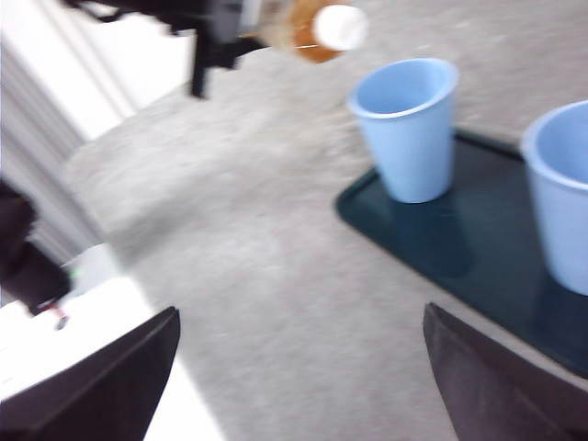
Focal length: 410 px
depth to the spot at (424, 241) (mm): 354
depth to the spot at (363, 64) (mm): 622
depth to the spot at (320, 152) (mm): 502
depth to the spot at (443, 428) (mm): 256
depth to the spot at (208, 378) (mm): 336
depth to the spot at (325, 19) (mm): 337
